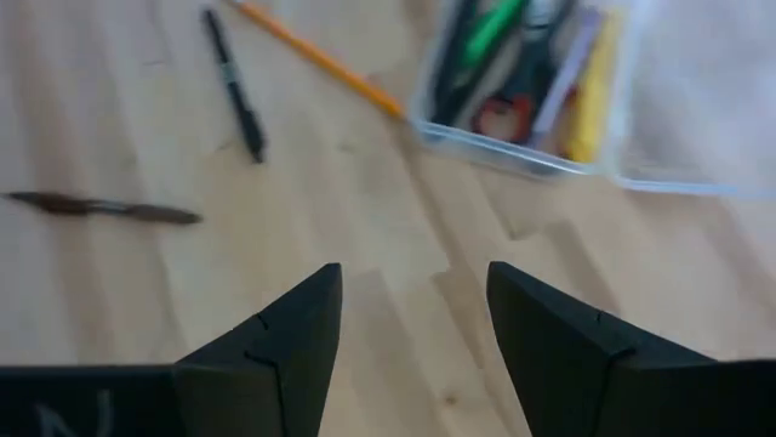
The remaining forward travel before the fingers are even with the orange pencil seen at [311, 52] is 231 millimetres.
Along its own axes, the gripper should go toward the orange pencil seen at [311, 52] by 68 millimetres left and 69 millimetres up.
